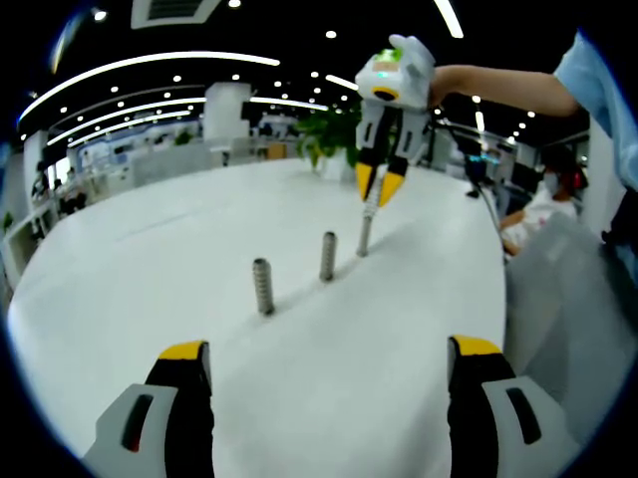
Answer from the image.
Point 320,351 is at a depth of 15.8cm.
Going straight from point 164,306 to point 169,245 covers 14.8cm.
The camera sees point 356,286 at a depth of 23.7cm.
